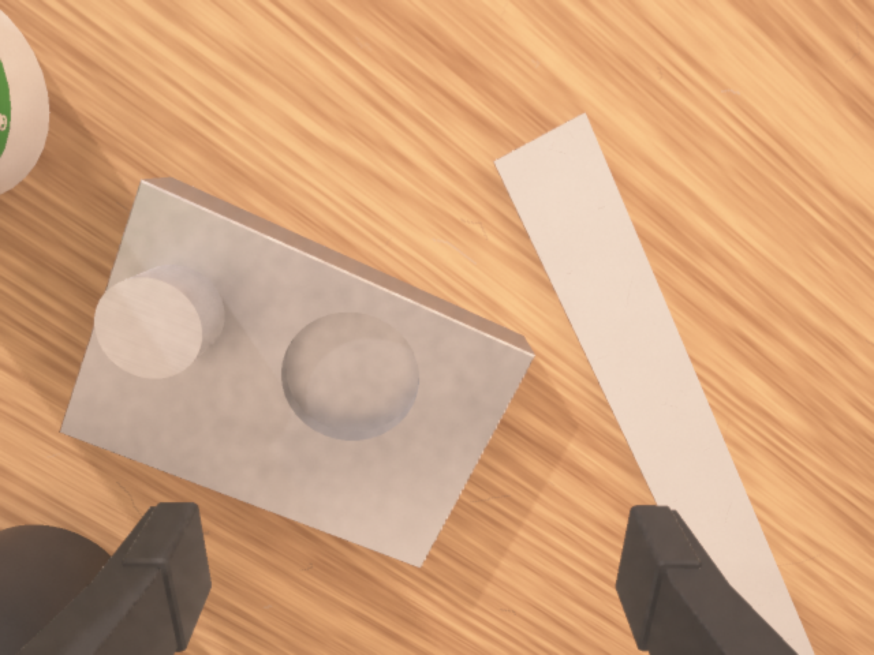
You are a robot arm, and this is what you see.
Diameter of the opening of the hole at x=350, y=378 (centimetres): 4cm
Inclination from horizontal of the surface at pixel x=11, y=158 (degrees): 90°
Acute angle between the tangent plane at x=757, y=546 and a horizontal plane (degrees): 0°
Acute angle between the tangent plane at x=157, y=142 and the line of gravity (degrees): 90°
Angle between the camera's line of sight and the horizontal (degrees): 74°
